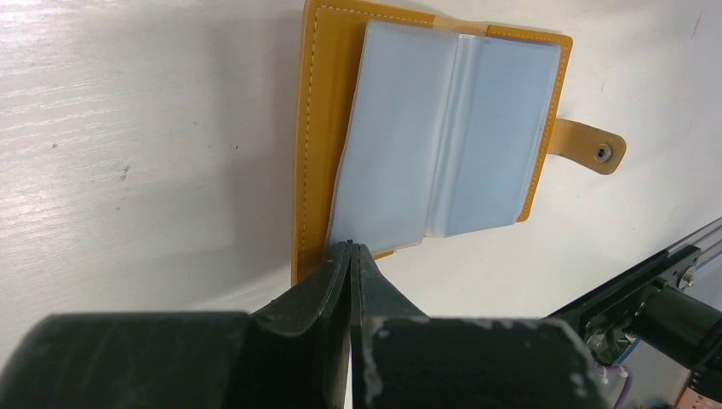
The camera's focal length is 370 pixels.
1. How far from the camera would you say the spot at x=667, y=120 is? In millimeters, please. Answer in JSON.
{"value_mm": 278}
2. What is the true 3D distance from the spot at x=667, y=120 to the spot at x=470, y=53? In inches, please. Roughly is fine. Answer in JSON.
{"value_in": 9}
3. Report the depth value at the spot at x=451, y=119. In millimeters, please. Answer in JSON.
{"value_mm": 160}
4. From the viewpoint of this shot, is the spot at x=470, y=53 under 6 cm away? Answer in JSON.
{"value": false}
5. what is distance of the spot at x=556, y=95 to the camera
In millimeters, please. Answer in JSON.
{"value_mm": 187}
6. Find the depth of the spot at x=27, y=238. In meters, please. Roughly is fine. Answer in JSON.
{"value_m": 0.12}
